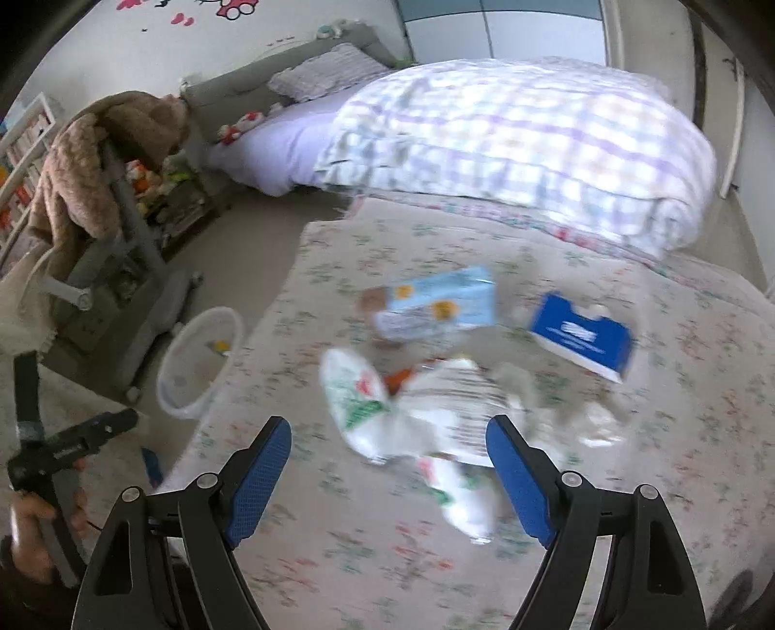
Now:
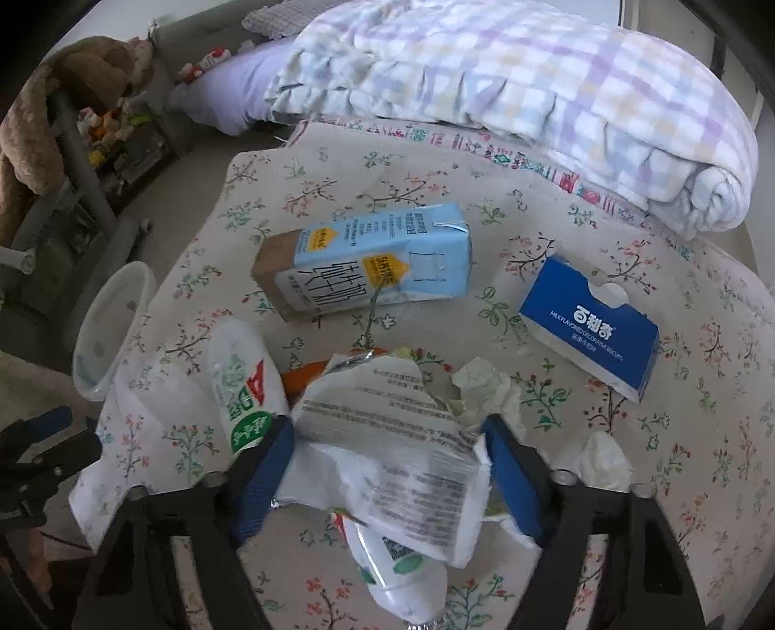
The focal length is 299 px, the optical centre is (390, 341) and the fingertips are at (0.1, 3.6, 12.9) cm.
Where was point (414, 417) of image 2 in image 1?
[477, 389]
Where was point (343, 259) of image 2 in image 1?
[419, 304]
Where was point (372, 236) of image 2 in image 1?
[435, 289]
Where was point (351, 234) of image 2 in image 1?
[423, 288]
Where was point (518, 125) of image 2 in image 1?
[521, 197]
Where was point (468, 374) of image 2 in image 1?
[499, 373]
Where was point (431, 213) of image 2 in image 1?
[469, 273]
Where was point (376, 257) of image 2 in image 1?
[439, 302]
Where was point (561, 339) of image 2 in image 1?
[560, 345]
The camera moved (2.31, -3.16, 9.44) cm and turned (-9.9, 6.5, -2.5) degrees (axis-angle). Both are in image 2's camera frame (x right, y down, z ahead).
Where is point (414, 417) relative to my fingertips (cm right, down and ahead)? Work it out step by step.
Match in image 1: (477, 389)
Lens distortion: small
With the camera's turn undone = (477, 389) rotated by (9.9, -6.5, 2.5) degrees = (439, 339)
Disparity in y = 339 - 417 = -78 px
Pixels from centre = 339 - 341 = -2 px
Depth = (focal length * move down - pixels from centre * move ahead) / disparity = (299 * (-3.16) - (-2) * 9.44) / (-78) = (-944.84 - (-18.88)) / (-78) = -925.96 / (-78) = 11.9 cm
Right of the camera = (x - centre x) * depth / focal length = (414 - 390) * 11.9 / 299 = 1.0 cm
Down from the camera = (y - centre y) * depth / focal length = (417 - 341) * 11.9 / 299 = 3.0 cm
From the fingertips = (right, down, depth) - fingertips = (1.0, 3.0, 11.9) - (0.1, 3.6, 12.9) = (0.9, -0.6, -1.0) cm
Between the fingers? yes
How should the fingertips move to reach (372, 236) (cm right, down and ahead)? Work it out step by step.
Match in image 1: (435, 289)
Lens distortion: too large to triangulate
Depth by eye: about 14.2 cm
Right of the camera: about -0.9 cm
Down from the camera: about -5.2 cm
From the fingertips = (right, down, depth) - fingertips = (-0.9, -5.2, 14.2) - (0.1, 3.6, 12.9) = (-1.0, -8.8, 1.3) cm
Between the fingers? no
